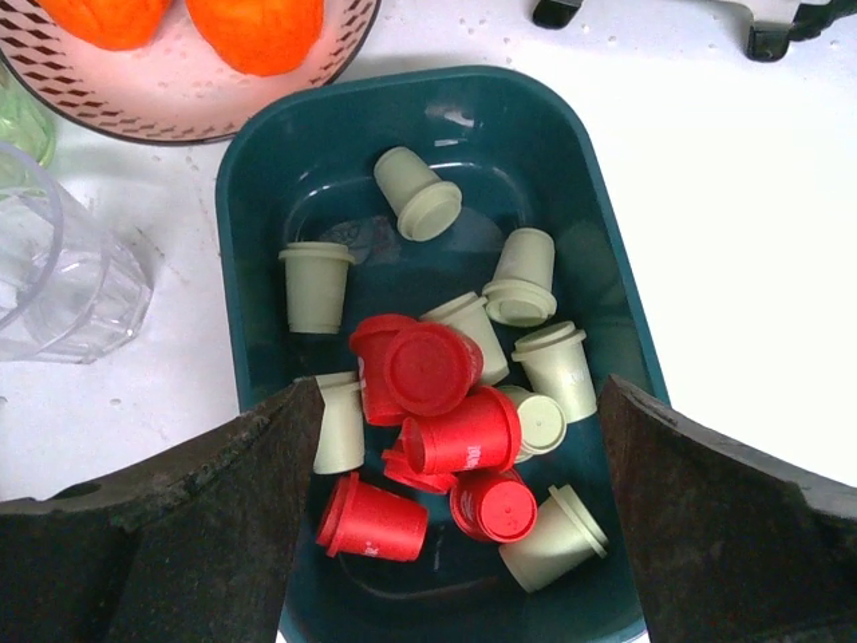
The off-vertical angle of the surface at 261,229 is 7°.
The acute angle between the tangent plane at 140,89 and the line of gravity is 79°.
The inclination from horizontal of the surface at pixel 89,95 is 41°.
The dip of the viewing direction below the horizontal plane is 77°.
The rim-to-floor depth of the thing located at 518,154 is 6.2 centimeters.
